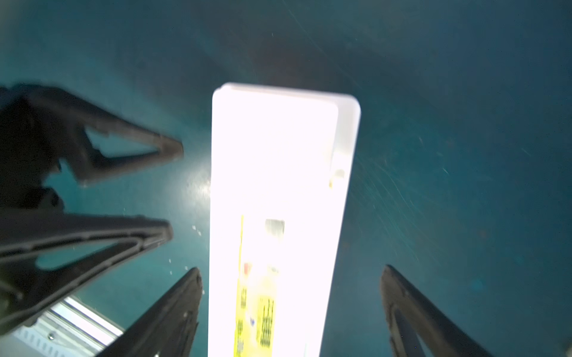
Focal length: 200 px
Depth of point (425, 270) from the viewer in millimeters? 217mm
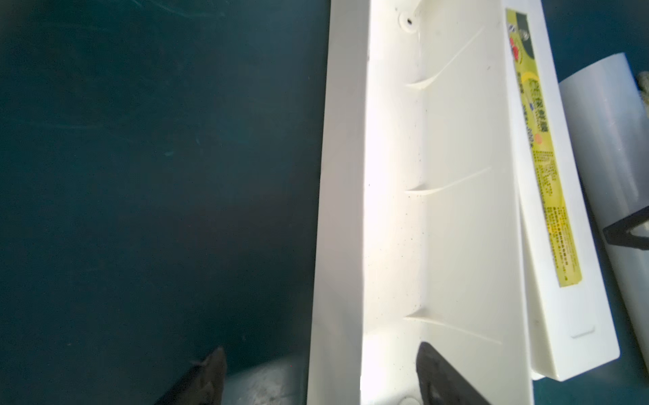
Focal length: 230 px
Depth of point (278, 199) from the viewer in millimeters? 143mm
